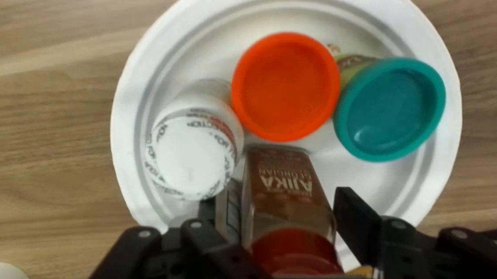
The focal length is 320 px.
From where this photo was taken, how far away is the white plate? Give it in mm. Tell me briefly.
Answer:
186 mm from the camera.
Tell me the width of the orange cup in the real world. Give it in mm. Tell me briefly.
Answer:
Probably around 49 mm.
